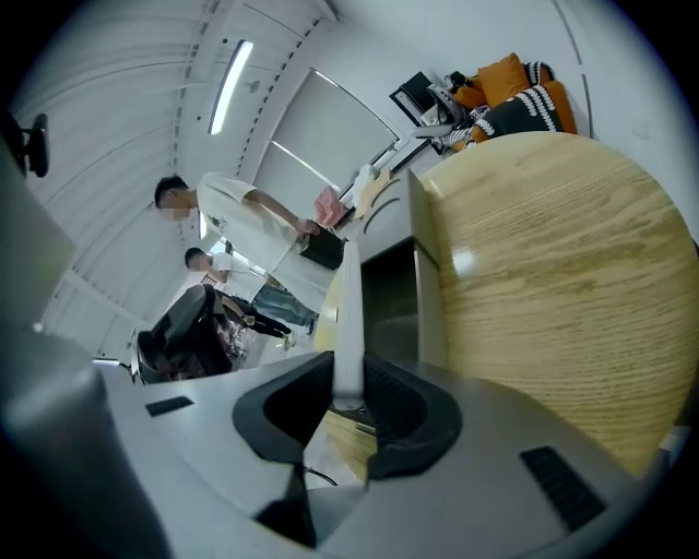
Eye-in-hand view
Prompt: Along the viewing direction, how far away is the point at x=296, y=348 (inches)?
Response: 86.9

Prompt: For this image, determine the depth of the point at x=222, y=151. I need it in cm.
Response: 220.2

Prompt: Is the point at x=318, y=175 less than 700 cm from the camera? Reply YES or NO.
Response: YES

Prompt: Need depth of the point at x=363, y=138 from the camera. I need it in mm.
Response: 2728

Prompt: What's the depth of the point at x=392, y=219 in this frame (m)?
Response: 0.230

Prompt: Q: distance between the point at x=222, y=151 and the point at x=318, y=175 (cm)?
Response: 208.2

